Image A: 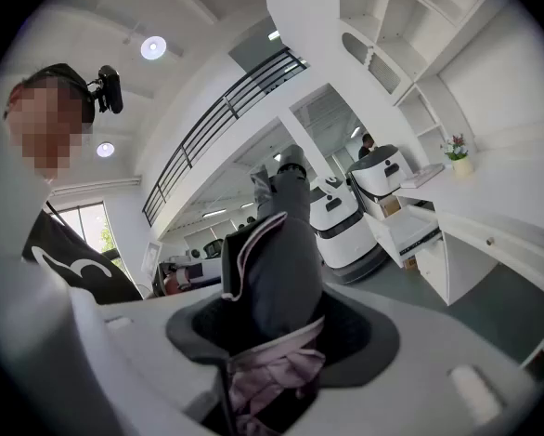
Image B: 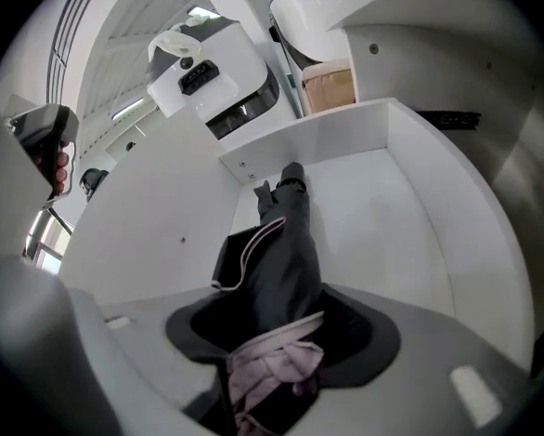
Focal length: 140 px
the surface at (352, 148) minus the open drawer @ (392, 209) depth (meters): 0.06
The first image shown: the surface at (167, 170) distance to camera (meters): 3.28
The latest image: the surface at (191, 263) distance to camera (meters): 0.17
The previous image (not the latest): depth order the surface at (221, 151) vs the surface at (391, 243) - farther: surface at (221, 151)
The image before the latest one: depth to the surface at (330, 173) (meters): 1.91
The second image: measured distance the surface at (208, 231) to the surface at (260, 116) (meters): 0.57
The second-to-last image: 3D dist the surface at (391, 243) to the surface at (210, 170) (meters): 2.93
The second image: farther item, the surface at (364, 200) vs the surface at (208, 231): surface at (208, 231)
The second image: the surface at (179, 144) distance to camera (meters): 0.17
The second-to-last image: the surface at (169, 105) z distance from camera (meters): 2.74
